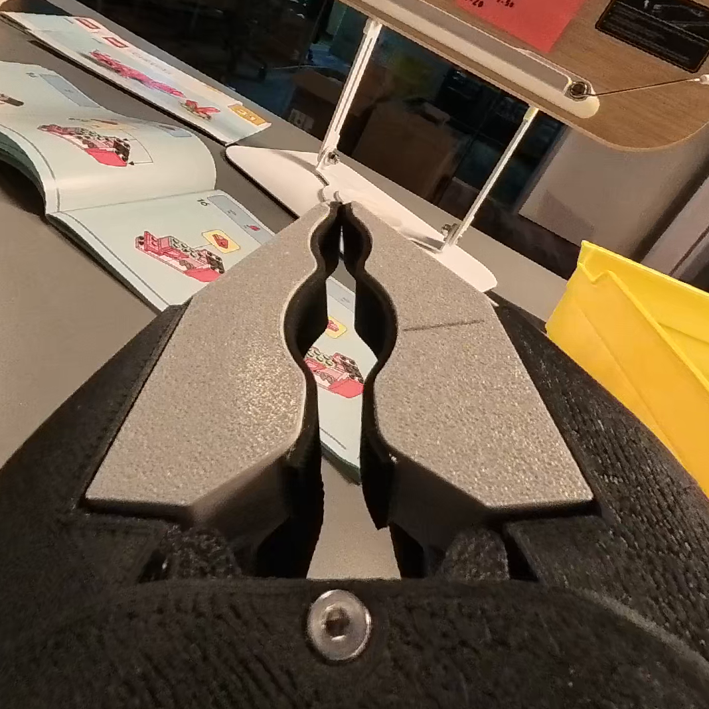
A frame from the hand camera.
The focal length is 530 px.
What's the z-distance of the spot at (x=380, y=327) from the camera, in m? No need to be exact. around 0.10 m
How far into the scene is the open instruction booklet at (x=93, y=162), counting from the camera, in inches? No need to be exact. around 11 in
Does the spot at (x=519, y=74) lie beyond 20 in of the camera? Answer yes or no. no
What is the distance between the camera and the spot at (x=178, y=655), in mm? around 54 mm
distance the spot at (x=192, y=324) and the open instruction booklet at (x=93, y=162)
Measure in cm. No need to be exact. around 23 cm
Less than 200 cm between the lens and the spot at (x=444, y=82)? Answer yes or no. no
